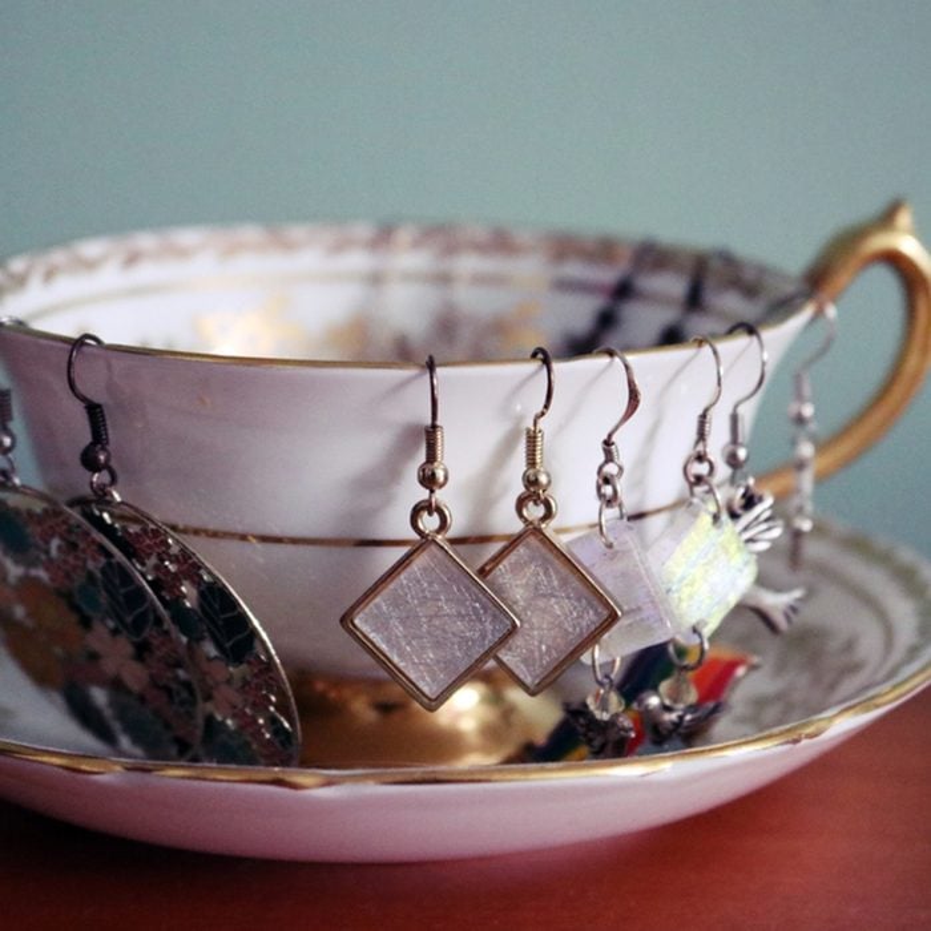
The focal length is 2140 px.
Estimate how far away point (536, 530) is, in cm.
24.7
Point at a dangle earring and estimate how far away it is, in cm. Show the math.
Location: (196, 617)
Edges: (68, 358), (279, 765)
Apparent span = sqrt((279 - 68)^2 + (765 - 358)^2) = 458 px
Actual span: about 5.5 cm
Distance = focal length * actual span / apparent span = 2140 * 5.5 / 458 = 25.7 cm
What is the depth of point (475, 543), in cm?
26.0
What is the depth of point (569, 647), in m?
0.249
